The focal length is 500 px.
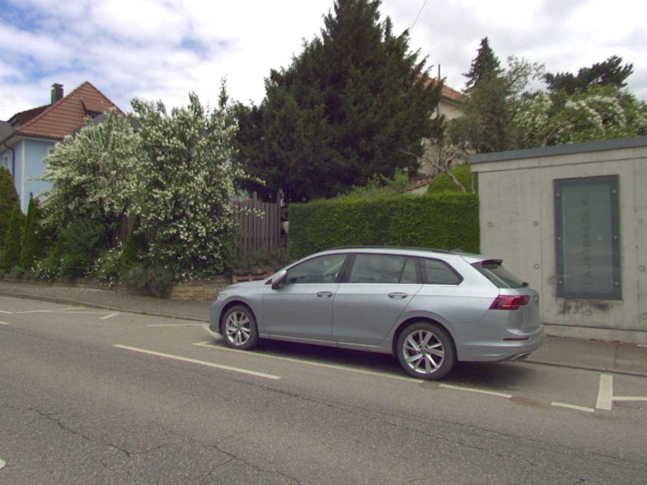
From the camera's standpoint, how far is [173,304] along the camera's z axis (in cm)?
1234

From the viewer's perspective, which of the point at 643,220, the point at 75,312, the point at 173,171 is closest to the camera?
the point at 643,220

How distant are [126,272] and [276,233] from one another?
461 centimetres

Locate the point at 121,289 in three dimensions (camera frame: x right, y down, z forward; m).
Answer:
(-5.87, 1.33, 14.02)

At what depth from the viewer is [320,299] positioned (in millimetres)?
6349

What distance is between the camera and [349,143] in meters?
15.7

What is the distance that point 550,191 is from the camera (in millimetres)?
8528

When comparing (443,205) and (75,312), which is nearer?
(443,205)

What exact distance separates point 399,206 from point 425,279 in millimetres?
3818

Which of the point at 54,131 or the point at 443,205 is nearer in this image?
the point at 443,205

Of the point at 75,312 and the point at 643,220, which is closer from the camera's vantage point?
the point at 643,220

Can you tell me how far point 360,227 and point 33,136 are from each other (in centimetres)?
2534

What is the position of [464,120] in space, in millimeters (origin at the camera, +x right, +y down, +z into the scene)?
(5830, -5011, 21715)

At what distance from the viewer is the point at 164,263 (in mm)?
13047

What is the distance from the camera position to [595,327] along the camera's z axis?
325 inches

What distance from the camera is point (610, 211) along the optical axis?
27.1 ft

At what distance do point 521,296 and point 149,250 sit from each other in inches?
458

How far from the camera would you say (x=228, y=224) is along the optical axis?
1322 cm

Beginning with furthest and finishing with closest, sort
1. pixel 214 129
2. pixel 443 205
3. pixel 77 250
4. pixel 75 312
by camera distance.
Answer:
pixel 77 250, pixel 214 129, pixel 75 312, pixel 443 205

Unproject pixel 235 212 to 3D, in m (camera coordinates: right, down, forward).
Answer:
(-2.44, -0.81, 13.56)

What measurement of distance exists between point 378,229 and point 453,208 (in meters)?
1.47

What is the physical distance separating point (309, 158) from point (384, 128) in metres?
2.54

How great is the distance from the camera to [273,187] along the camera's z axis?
19.0 m
